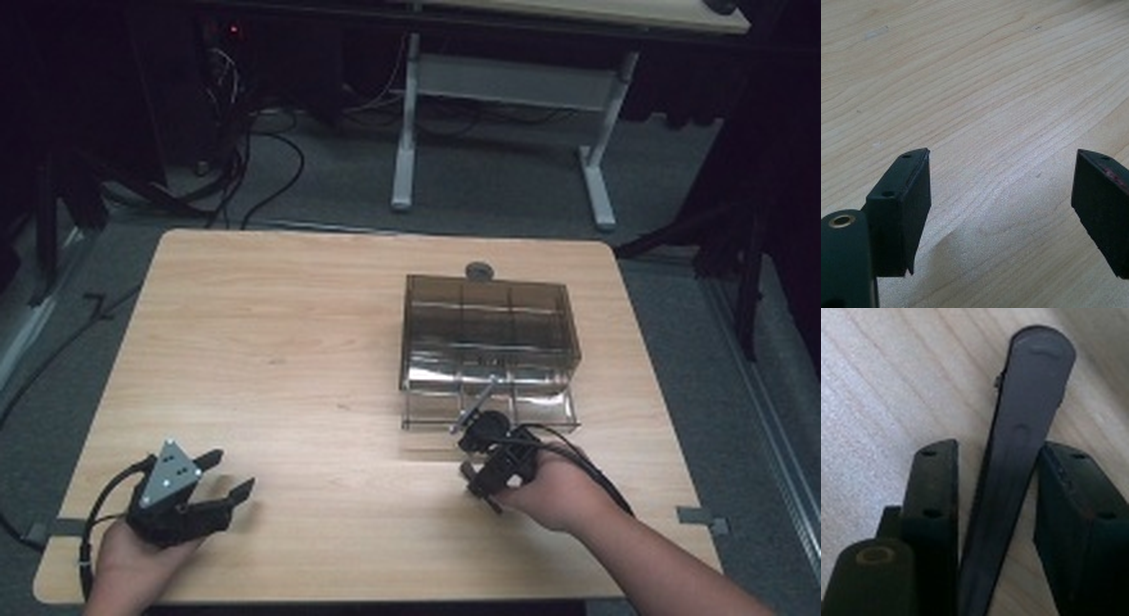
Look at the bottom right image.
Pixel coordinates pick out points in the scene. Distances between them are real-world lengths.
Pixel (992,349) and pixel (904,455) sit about 0.031 m from each other.
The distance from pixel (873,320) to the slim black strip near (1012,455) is 0.044 m.
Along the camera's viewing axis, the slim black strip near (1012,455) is 0.091 m out.
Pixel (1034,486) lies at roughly 0.095 m from the camera.
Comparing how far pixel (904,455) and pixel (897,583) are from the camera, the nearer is pixel (897,583).
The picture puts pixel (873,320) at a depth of 0.105 m.
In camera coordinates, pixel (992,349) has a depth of 0.105 m.
